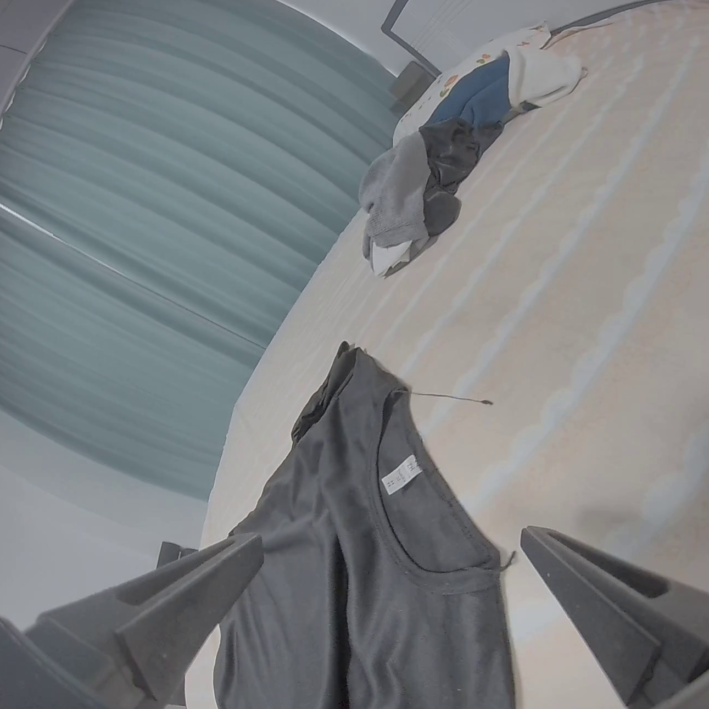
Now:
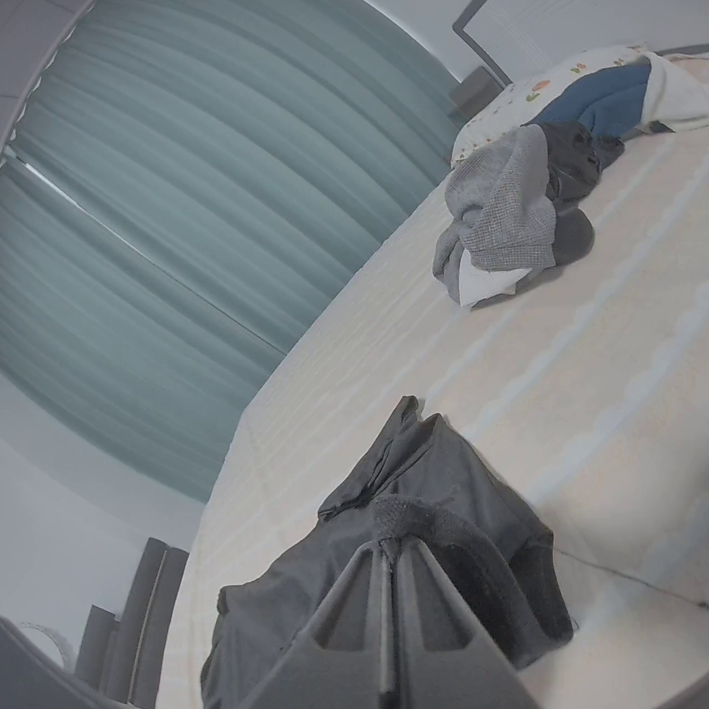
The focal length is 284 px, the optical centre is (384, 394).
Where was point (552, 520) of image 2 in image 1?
[411, 381]
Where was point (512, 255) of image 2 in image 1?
[396, 234]
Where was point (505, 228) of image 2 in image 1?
[388, 217]
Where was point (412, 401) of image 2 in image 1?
[345, 344]
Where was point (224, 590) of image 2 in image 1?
[231, 532]
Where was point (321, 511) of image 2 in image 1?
[293, 433]
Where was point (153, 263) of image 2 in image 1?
[133, 281]
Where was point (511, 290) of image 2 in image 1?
[405, 258]
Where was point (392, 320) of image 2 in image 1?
[340, 297]
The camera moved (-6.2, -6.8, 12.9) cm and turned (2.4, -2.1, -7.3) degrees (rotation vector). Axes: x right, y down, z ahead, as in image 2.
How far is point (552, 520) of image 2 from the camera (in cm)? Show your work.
In image 1: (411, 381)
Lens distortion: too large to triangulate
Depth by eye: about 14.0 cm
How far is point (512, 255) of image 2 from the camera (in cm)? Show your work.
In image 1: (396, 234)
Lens distortion: too large to triangulate
Depth by eye: about 23.1 cm
